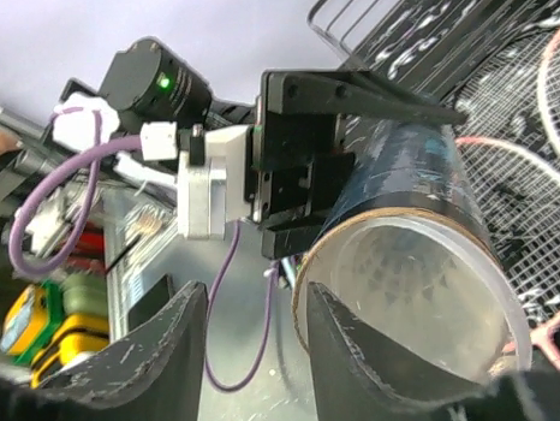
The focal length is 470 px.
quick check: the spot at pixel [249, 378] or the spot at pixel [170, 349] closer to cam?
the spot at pixel [170, 349]

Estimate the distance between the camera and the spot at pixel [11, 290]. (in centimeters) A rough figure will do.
224cm

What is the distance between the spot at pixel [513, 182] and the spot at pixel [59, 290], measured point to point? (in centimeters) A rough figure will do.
199cm

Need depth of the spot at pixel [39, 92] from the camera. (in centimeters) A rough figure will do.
72cm

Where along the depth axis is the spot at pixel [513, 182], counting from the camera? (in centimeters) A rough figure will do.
50cm

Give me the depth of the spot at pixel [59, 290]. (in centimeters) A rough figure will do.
202cm

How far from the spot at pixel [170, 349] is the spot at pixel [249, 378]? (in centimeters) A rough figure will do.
60cm

